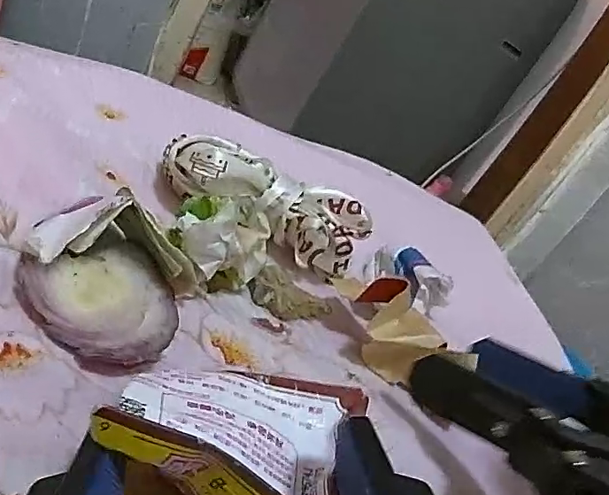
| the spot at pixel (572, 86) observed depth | 92.3 cm |
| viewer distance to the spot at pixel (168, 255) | 16.4 cm |
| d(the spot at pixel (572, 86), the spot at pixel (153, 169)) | 94.6 cm |
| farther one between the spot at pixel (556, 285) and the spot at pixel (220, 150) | the spot at pixel (556, 285) |
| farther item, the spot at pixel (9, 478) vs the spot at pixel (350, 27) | the spot at pixel (350, 27) |
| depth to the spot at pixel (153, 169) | 23.4 cm |
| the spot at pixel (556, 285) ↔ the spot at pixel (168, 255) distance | 102.9 cm |
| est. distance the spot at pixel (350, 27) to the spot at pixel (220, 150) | 95.7 cm |
